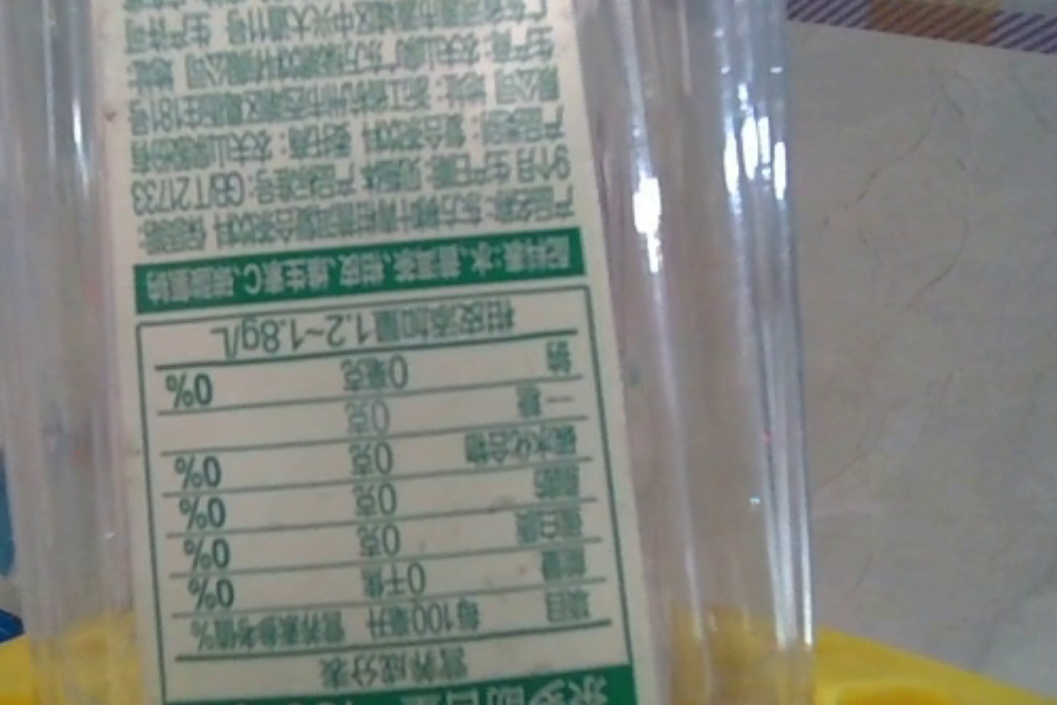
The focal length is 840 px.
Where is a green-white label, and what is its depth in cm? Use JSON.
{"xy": [391, 608], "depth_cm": 6.2}
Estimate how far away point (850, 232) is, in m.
0.46
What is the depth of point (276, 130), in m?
0.06
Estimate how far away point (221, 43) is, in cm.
6.5
